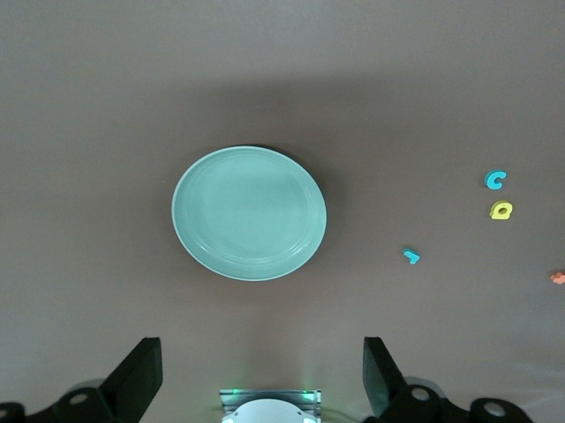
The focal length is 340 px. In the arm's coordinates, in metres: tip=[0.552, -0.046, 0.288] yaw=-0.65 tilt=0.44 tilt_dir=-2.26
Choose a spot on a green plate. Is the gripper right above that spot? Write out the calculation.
Green plate: at (250, 207)
Spot straight below the gripper: (279, 144)
Offset right in the picture ≈ -0.041 m
Offset up in the picture ≈ -0.084 m
Picture right, in the arm's axes = (cos(yaw), sin(yaw)) = (cos(-0.65), sin(-0.65)) = (0.796, -0.605)
Picture up, in the arm's axes = (-sin(yaw), cos(yaw)) = (0.605, 0.796)
Move = offset right × picture right + offset up × picture up = -0.041 × (0.796, -0.605) + (-0.084) × (0.605, 0.796) = (-0.083, -0.042) m
New position = tip + move = (0.552, -0.046) + (-0.083, -0.042) = (0.469, -0.088) m
Distance to move = √((-0.083)² + (-0.042)²) = 0.093 m
Lined up (within 0.02 m)? 0.093 ≥ 0.02, so no
